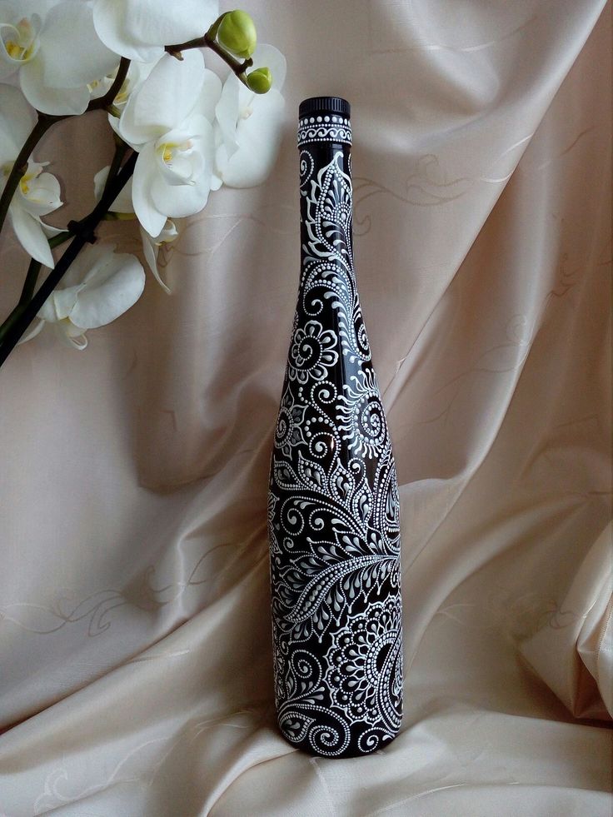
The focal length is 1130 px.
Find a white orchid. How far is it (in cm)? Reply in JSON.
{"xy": [171, 141], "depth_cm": 50.3}
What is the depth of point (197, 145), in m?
0.519
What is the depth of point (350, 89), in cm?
64.4
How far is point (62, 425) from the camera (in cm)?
64.7
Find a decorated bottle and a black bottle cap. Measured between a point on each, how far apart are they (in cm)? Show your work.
Decorated bottle: at (333, 486), depth: about 56.9 cm
Black bottle cap: at (325, 106), depth: about 57.0 cm
Difference across the image: about 19.1 cm
Depth difference = 57.0 - 56.9 = 0.1 cm
Straight-line distance = sqrt(difference across the image^2 + depth difference^2) = sqrt(19.1^2 + 0.1^2) = 19.1 cm
